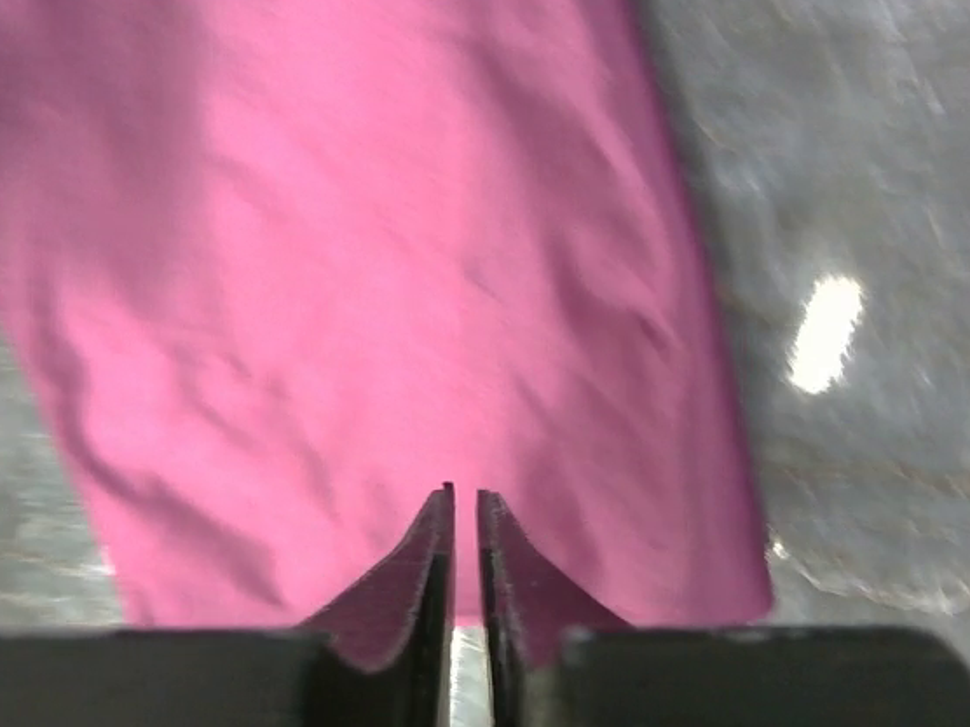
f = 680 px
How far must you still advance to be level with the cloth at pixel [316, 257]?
~0.080 metres.
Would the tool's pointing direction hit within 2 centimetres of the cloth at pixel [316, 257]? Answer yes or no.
No.
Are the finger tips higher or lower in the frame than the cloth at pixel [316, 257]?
Lower.
